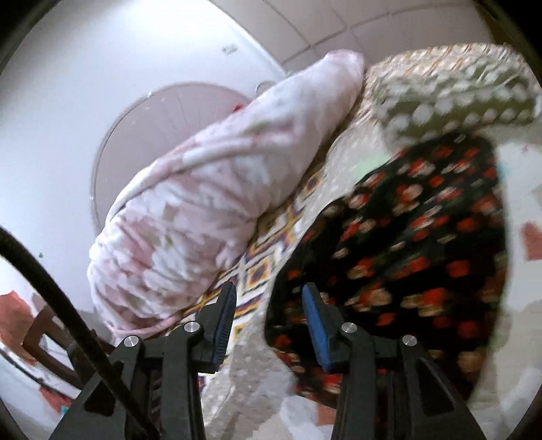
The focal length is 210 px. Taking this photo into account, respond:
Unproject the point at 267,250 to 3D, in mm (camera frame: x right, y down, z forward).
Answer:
(0, 38, 442)

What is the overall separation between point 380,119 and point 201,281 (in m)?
0.533

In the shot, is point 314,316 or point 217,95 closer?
point 314,316

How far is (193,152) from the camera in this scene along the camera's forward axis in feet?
1.219

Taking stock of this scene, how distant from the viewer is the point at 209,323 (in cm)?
8.2

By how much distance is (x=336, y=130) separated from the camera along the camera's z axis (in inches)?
22.39

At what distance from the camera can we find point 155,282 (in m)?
0.429

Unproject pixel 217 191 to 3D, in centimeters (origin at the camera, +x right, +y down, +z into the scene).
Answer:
(-9.7, -8.2, 39.6)

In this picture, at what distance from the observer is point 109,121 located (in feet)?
2.782

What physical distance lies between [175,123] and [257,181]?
3.527ft

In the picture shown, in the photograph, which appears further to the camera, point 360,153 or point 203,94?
point 203,94

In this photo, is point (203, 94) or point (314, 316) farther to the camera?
point (203, 94)

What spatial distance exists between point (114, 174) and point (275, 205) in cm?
100.1

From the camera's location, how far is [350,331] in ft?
0.235

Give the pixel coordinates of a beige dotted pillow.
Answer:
(451, 97)

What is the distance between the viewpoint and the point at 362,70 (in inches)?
25.75

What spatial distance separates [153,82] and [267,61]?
47.20 inches

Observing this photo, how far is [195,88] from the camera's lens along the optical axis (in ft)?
3.811
